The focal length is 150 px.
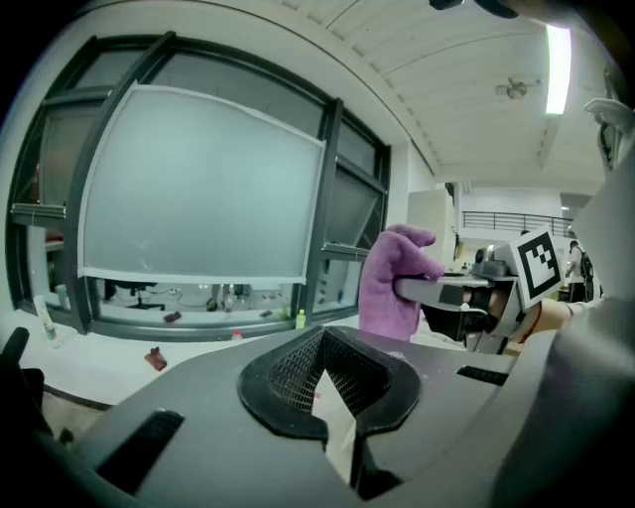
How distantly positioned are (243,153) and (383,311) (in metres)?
1.148

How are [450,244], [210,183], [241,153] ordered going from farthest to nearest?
1. [450,244]
2. [241,153]
3. [210,183]

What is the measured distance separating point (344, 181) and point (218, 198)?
1.097 metres

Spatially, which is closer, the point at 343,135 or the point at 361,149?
the point at 343,135

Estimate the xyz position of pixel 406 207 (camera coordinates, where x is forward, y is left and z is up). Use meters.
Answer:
(1.519, -0.969, 0.512)

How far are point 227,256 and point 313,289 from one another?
665 mm

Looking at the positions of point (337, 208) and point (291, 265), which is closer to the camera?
point (291, 265)

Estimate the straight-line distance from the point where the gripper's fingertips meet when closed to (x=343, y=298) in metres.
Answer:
1.927

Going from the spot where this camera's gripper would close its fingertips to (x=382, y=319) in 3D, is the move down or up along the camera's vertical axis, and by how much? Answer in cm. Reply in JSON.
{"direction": "down", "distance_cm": 2.3}

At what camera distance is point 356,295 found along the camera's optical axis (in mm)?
1833

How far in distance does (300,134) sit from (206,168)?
2.500 ft

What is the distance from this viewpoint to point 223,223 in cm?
83.1

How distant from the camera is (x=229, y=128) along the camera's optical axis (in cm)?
73.3

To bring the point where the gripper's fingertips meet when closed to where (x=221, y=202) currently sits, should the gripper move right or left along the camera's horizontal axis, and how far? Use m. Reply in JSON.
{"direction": "left", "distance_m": 0.617}

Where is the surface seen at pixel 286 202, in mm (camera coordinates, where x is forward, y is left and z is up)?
(1065, 252, 373)

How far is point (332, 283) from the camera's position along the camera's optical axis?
6.179 ft

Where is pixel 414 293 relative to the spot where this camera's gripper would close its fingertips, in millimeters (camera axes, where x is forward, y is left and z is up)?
(34, -93, 10)

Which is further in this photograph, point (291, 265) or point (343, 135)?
point (343, 135)

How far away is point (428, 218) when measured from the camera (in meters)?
1.325

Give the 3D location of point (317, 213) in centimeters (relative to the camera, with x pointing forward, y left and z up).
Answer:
(114.4, 2.5, 30.7)

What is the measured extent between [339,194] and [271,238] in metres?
0.790

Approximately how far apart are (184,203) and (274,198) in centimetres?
58.1

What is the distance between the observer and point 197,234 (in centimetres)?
74.5

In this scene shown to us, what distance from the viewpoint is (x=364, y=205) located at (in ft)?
5.377

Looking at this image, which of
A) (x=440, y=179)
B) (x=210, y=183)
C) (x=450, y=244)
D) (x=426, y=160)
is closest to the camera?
(x=210, y=183)

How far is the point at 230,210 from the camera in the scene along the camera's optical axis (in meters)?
0.846

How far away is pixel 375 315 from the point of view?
6.24 inches
